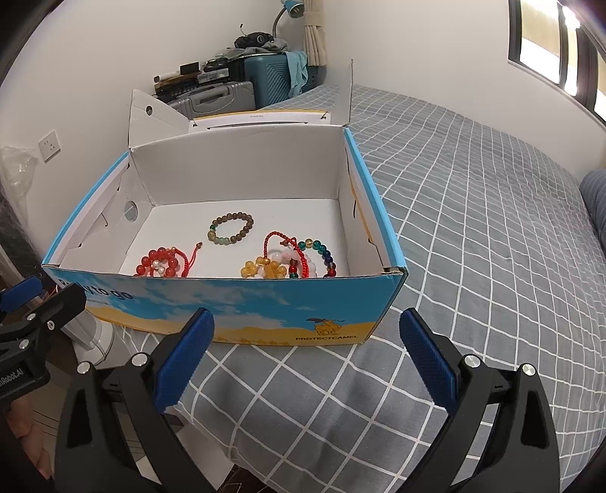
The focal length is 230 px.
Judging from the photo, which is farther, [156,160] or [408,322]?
[156,160]

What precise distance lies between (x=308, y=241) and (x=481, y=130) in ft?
3.335

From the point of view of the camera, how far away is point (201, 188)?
1.095 ft

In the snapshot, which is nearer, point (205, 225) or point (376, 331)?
point (376, 331)

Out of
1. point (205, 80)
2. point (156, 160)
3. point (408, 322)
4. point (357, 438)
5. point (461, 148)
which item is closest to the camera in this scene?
point (408, 322)

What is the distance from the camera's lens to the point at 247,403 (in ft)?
0.541

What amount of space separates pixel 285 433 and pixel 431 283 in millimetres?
225

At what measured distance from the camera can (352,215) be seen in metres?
0.250

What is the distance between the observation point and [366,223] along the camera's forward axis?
0.188m

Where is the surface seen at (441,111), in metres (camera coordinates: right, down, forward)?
(0.616, -0.628, 0.821)

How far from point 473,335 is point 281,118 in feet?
1.775

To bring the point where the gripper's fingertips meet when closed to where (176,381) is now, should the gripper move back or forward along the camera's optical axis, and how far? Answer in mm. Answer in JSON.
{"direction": "back", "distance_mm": 64}

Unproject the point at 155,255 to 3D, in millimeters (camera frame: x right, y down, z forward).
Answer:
(-200, 11, 257)

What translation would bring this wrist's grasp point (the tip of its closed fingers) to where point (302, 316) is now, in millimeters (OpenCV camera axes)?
(-6, 11, 25)

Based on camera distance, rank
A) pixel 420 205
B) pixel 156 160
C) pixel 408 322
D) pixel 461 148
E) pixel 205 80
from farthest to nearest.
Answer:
pixel 205 80 > pixel 461 148 > pixel 420 205 > pixel 156 160 > pixel 408 322

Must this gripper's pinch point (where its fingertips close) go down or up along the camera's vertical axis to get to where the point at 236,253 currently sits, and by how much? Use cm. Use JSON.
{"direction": "up", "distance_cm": 2.8}

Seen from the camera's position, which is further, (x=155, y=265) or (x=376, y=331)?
(x=155, y=265)

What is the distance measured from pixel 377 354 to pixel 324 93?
3.796ft

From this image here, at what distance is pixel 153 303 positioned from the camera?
145 millimetres

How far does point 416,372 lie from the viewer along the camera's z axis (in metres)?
0.180

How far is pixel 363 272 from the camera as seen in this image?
0.667ft

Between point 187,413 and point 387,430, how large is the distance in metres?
0.186

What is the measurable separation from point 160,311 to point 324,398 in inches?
6.06

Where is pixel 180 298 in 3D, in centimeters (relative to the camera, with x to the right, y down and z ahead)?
(-8.5, 3.4, 13.6)

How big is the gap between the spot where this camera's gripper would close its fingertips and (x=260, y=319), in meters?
0.049

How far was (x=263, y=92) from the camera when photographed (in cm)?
87.1

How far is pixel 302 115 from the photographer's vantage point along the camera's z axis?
1.568ft
